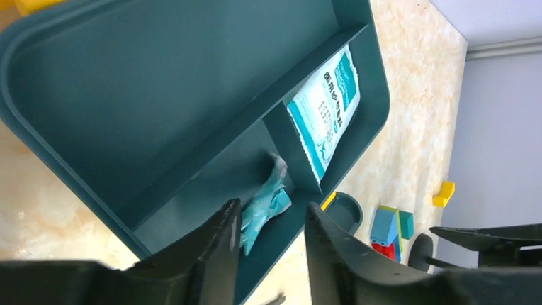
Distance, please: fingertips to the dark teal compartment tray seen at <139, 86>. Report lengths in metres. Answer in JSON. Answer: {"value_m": 0.084}
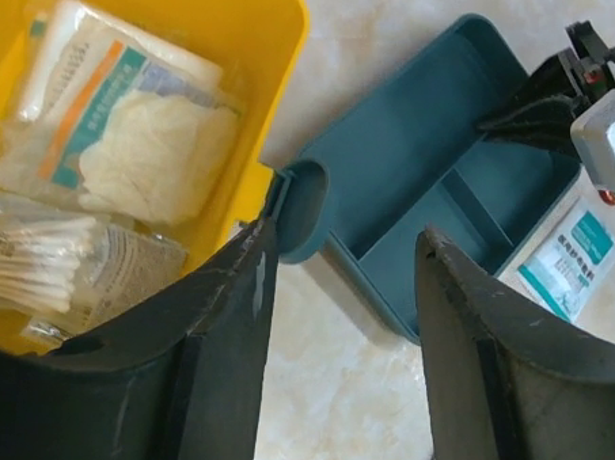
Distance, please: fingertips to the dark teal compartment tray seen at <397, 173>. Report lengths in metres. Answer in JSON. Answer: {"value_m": 0.284}
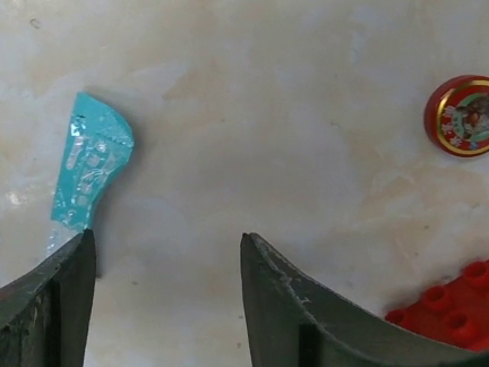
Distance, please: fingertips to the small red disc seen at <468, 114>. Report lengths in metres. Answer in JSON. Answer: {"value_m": 0.103}
